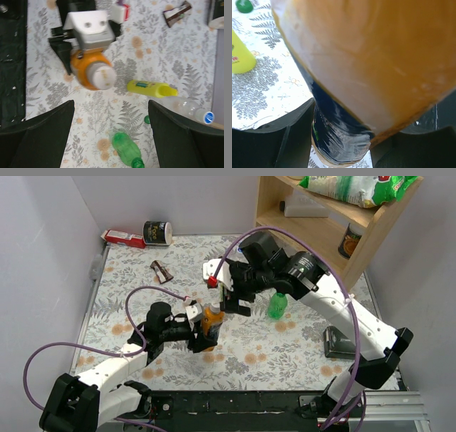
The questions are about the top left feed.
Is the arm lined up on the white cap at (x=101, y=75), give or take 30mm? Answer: yes
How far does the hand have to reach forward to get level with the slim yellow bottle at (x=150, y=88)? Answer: about 131mm
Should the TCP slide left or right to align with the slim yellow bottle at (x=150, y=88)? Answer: right
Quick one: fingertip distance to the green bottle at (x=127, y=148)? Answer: about 280mm
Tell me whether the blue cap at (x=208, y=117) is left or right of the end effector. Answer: right
